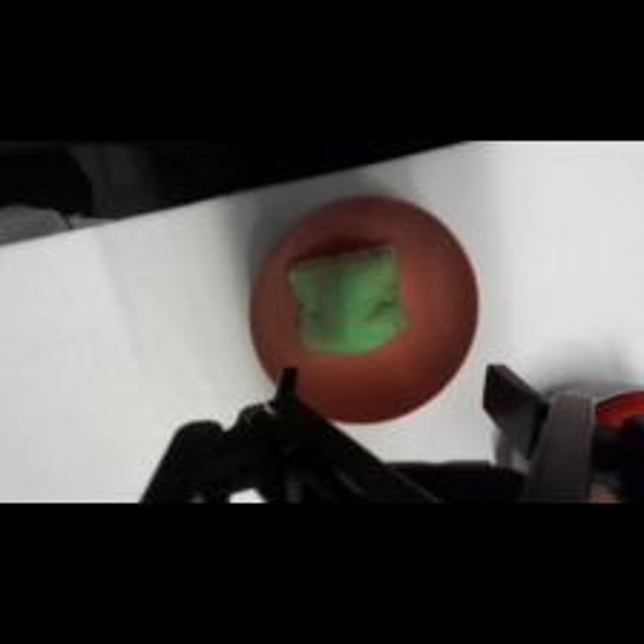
depth reading for the green triangle at (346, 300) = 10.9 inches.
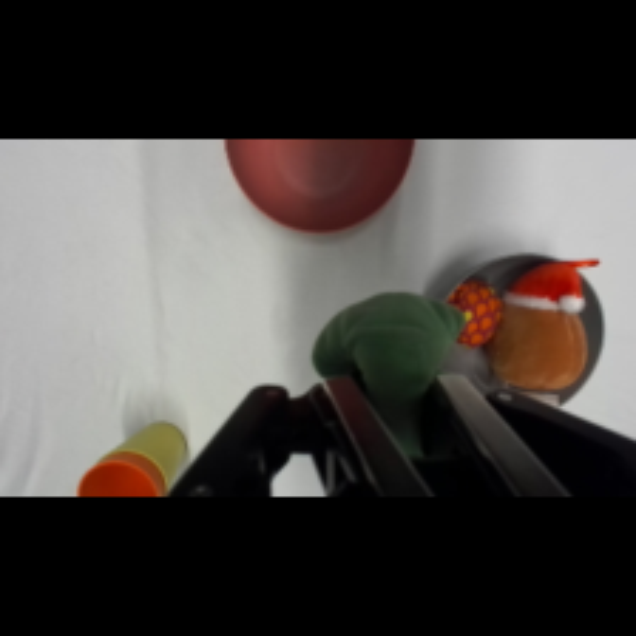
depth reading for the green triangle at (387, 344) = 5.0 inches.
